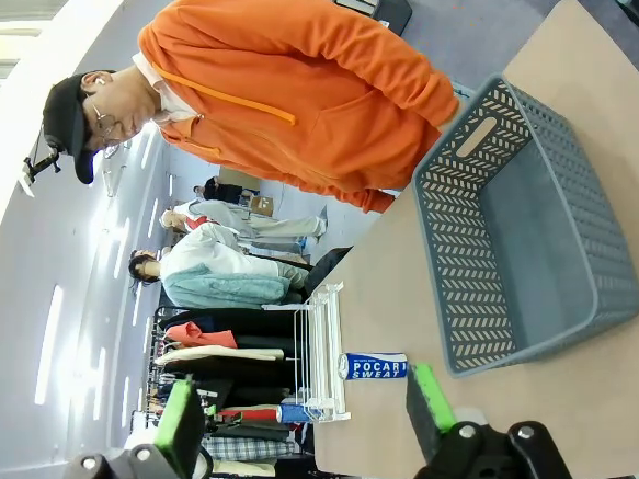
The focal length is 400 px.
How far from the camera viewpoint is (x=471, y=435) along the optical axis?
0.326ft

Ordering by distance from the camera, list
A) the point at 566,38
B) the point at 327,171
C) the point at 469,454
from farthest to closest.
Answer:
the point at 327,171 > the point at 566,38 > the point at 469,454

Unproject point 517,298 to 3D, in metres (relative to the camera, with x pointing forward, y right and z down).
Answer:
(0.549, 0.300, 0.087)

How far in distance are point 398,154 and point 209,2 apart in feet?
1.47

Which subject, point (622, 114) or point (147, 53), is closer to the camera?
point (622, 114)

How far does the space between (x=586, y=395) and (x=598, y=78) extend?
17.24 inches

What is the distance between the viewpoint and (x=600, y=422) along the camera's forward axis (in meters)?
0.38

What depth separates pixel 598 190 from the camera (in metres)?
0.42

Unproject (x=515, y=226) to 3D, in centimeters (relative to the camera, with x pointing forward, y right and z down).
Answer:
(57.0, 30.4, -2.2)

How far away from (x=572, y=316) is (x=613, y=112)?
0.28 meters

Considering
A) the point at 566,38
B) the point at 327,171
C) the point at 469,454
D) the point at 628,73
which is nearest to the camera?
the point at 469,454

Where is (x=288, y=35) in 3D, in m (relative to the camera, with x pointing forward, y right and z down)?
(0.586, -0.047, -0.328)

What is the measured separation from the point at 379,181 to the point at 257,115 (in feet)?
0.99

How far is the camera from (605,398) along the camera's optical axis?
380 mm

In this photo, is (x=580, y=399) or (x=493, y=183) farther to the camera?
(x=493, y=183)

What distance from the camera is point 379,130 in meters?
0.73

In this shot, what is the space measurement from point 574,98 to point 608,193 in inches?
6.79

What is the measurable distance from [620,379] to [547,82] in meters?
0.47

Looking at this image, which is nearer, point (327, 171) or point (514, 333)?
point (514, 333)

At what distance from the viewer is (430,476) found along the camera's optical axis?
0.09 meters

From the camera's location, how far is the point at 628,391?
345mm

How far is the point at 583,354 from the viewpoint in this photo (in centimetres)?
44.0

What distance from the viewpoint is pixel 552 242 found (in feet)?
1.62
